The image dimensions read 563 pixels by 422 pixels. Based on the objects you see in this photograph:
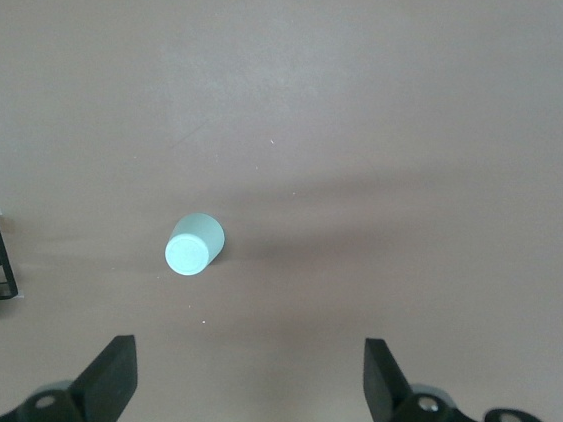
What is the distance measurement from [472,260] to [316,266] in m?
0.233

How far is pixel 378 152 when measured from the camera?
21.41 inches

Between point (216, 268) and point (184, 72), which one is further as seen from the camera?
point (216, 268)

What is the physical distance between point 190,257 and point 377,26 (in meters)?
0.390

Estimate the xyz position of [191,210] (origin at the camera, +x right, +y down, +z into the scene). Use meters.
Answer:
(-0.132, -0.001, 0.567)

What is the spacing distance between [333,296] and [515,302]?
0.917 ft

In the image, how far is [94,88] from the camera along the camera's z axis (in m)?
0.530

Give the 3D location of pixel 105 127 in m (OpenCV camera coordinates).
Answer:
(-0.249, -0.118, 0.542)

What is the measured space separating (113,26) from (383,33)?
361 millimetres

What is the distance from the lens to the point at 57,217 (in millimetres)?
572

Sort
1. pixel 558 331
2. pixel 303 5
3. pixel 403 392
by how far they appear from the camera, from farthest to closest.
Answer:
pixel 558 331, pixel 303 5, pixel 403 392

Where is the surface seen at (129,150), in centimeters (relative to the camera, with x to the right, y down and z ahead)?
(-21.7, -8.6, 54.8)

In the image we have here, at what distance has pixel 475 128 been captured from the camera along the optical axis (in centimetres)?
53.5

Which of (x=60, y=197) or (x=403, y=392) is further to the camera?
(x=60, y=197)

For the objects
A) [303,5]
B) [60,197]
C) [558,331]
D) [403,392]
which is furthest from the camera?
[558,331]

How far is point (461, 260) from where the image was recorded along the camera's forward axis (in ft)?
1.895

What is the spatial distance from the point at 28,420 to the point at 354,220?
19.63 inches

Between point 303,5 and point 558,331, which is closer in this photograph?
point 303,5

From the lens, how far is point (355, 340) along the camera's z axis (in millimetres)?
610

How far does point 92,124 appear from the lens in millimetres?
541

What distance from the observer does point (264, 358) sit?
62.0 cm

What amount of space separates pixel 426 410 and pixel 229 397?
23.84 inches

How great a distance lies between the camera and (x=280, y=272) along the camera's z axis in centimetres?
58.6
